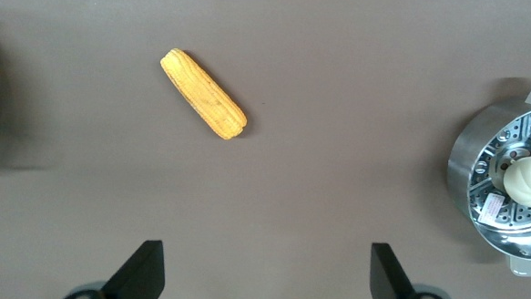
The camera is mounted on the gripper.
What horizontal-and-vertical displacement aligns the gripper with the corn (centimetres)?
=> 11.2 cm to the left and 5.8 cm up.
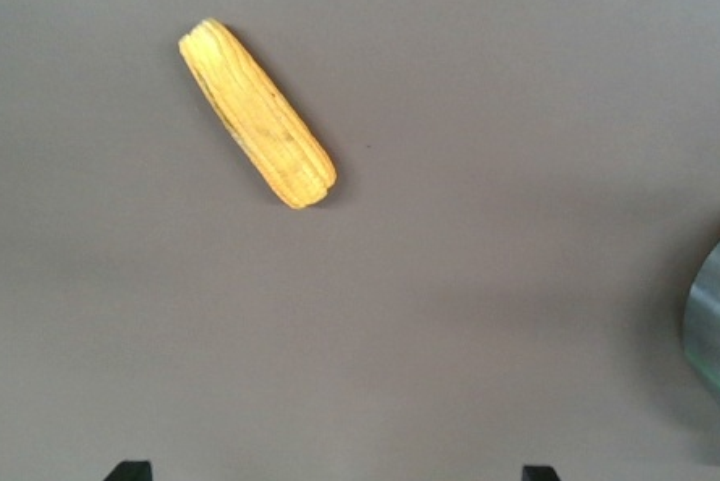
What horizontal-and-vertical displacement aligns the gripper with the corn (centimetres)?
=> 8.0 cm to the left and 12.6 cm up.
